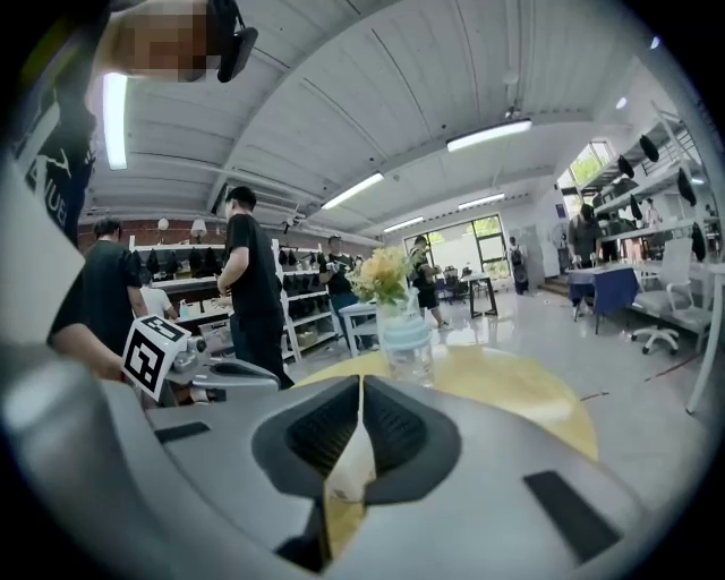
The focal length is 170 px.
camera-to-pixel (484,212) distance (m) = 4.2
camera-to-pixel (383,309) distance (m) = 0.4
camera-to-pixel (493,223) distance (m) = 4.2
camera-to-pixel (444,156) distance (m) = 2.4
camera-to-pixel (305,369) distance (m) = 2.3
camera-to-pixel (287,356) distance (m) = 2.5
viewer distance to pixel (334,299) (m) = 2.5
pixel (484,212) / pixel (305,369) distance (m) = 6.0
